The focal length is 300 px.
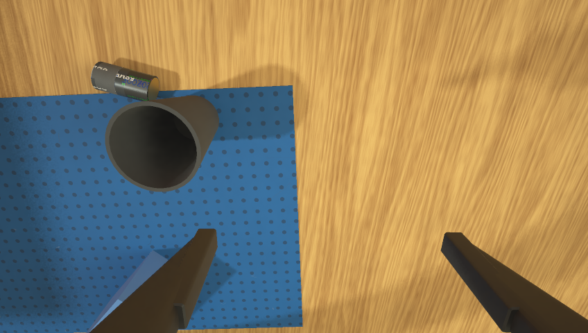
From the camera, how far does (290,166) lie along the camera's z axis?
1.072ft

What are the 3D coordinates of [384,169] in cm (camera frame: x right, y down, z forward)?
(9.8, 0.3, 32.9)

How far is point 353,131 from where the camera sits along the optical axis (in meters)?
0.314

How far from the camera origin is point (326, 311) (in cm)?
40.3

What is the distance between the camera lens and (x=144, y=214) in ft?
1.145

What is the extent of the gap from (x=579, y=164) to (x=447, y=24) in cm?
21.5

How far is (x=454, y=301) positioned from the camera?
0.396 metres

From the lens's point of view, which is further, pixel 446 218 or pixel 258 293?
pixel 258 293

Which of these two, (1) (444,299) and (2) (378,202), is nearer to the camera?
(2) (378,202)

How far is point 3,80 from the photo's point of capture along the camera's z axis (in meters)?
0.297

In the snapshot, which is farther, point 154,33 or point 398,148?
point 398,148

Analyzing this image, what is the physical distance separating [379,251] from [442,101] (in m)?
0.185

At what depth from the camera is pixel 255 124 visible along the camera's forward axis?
0.310 m

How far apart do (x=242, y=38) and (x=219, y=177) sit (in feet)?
0.471

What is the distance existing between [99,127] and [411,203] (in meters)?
0.344

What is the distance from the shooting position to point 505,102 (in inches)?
11.90

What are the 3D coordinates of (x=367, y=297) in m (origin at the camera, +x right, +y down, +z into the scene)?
(0.095, 0.169, 0.394)

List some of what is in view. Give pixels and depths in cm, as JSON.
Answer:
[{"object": "battery", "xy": [125, 82], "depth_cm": 27.1}, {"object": "cup", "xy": [161, 141], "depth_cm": 27.7}]
